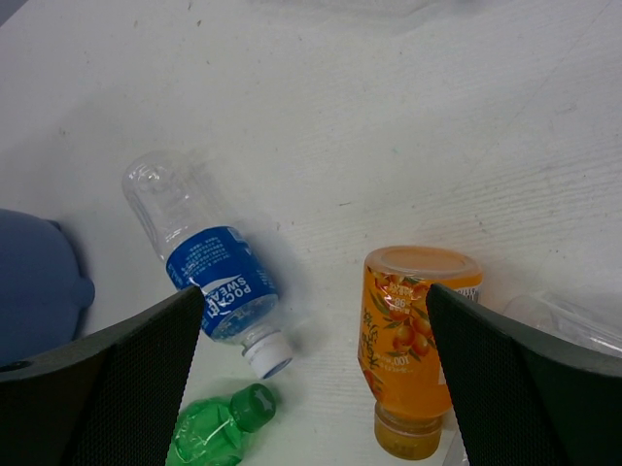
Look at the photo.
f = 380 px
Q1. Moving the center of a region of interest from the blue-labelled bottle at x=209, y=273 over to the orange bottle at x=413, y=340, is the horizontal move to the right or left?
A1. Right

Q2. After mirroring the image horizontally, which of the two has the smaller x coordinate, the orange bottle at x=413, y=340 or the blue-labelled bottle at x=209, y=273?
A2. The orange bottle

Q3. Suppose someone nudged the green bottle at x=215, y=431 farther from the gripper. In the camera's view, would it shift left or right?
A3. Left

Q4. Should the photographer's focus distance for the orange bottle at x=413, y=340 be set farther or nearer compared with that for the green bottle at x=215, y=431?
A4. Nearer

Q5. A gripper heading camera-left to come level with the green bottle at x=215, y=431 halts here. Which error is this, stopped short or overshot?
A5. Stopped short

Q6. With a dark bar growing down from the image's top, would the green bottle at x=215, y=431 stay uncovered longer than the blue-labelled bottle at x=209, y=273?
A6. Yes

